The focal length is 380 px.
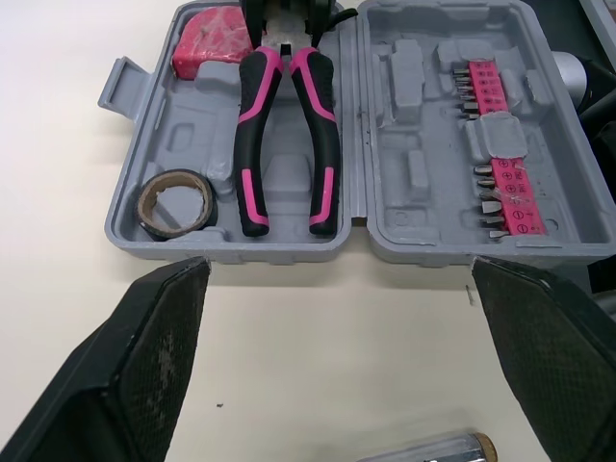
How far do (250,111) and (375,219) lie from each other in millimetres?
82

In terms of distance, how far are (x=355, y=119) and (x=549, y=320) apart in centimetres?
16.4

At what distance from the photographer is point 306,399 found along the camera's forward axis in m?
0.168

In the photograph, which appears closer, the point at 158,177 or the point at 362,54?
the point at 158,177

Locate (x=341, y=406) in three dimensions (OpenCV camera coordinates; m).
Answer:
(0.013, 0.078, 0.167)

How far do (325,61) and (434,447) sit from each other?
18.8cm

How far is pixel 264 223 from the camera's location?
179 millimetres

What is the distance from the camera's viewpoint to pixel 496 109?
216mm

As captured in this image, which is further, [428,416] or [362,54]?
[362,54]

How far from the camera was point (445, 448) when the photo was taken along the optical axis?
0.505ft

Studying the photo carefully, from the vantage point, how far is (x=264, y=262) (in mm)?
195

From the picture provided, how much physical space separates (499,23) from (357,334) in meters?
0.237

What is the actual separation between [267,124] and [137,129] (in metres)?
0.075

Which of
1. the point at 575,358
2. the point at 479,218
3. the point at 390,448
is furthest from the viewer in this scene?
the point at 479,218

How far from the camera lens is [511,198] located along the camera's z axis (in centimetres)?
18.8

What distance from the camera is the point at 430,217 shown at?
0.650 ft

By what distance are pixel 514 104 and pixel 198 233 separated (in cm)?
19.4

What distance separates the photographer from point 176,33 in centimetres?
25.6

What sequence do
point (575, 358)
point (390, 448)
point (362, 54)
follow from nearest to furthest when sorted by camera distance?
point (575, 358), point (390, 448), point (362, 54)

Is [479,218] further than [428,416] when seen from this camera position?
Yes

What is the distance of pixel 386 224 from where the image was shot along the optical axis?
7.71 inches

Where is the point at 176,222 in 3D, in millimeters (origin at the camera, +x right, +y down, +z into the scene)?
(-70, -5, 195)

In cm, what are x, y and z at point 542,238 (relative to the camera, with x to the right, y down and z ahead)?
(10.8, 0.3, 17.5)
